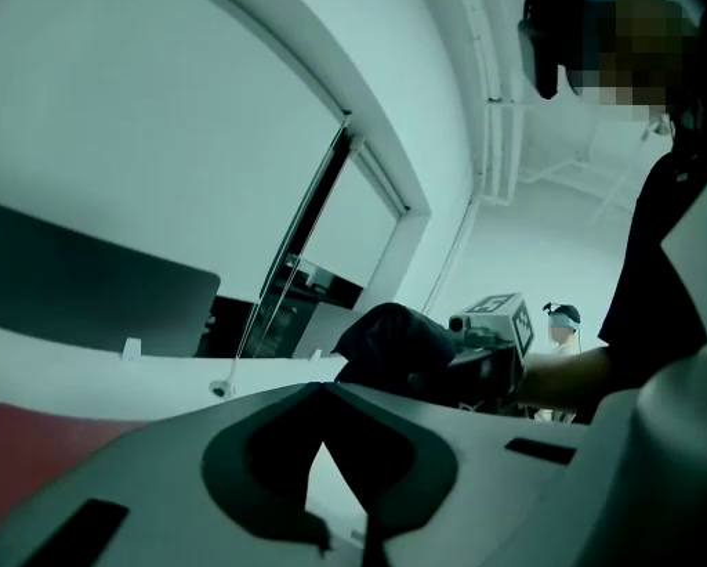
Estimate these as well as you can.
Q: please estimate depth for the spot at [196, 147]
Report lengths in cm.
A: Around 39.2 cm
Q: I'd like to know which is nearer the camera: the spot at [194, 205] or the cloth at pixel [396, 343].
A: The cloth at pixel [396, 343]
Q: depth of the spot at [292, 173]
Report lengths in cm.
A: Around 65.2 cm
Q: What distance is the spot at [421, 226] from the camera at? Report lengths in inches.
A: Around 50.2 in
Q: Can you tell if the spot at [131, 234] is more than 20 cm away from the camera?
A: Yep
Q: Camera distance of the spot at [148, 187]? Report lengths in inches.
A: Around 13.1 in
